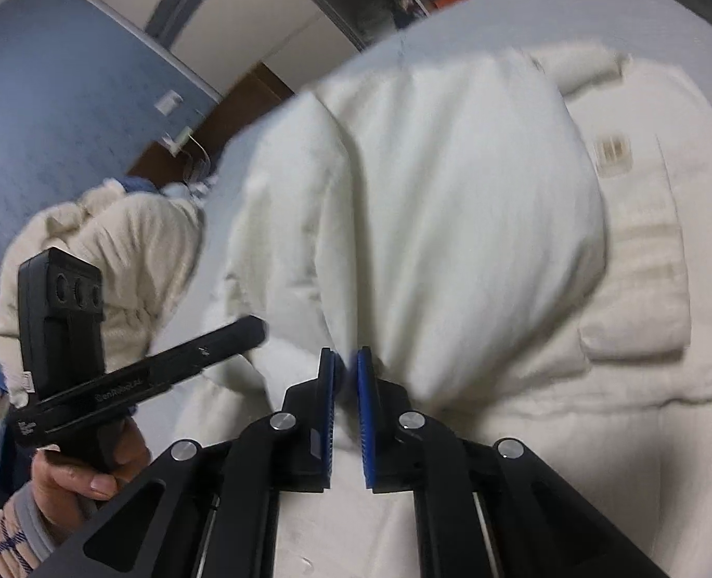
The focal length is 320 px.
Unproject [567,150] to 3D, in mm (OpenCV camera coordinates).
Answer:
(84, -54, 98)

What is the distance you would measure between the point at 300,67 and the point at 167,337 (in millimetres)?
1418

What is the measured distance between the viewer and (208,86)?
1.51 m

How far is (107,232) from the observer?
607 mm

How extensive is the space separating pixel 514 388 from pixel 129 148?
5.962 ft

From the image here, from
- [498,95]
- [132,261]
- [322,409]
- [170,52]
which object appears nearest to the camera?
[322,409]

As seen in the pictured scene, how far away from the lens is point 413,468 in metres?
0.07

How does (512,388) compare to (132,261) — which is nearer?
(512,388)

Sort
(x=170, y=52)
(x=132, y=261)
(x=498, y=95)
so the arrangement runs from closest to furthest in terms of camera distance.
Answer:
(x=498, y=95)
(x=132, y=261)
(x=170, y=52)

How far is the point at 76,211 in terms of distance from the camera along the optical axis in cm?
69.1

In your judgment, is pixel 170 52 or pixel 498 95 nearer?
pixel 498 95

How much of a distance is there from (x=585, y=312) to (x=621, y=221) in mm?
50

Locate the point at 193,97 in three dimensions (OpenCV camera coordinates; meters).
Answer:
(-0.960, -1.133, 1.481)

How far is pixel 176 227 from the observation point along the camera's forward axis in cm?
75.7

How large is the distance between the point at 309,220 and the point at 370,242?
0.099 feet

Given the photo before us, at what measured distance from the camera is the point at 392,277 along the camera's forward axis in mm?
127

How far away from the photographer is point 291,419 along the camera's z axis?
8.1 centimetres

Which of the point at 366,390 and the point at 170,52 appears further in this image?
the point at 170,52

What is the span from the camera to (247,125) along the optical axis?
1157 mm

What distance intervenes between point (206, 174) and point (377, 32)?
116.3 cm

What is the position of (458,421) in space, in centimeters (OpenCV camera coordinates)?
(5.2, 6.8, 14.8)

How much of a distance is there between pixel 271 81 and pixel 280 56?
1.611 feet

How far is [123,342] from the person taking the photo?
0.62 m
